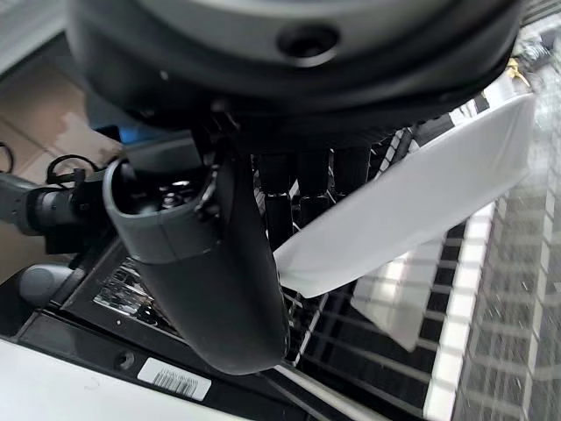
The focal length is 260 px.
(1) So is the spot at (124,141) further from the camera than 30 millimetres, would you say?
Solution: Yes
(2) So is the spot at (413,176) further from the camera than 41 millimetres, would you say?
Solution: Yes
(3) So is the spot at (391,82) further from the camera than 120 millimetres, would you say?
Solution: No
(4) So is the spot at (249,94) further from the camera than 66 millimetres, would you say?
Solution: No
(5) So is the spot at (489,153) further from the camera than 41 millimetres, would you say?
Solution: Yes
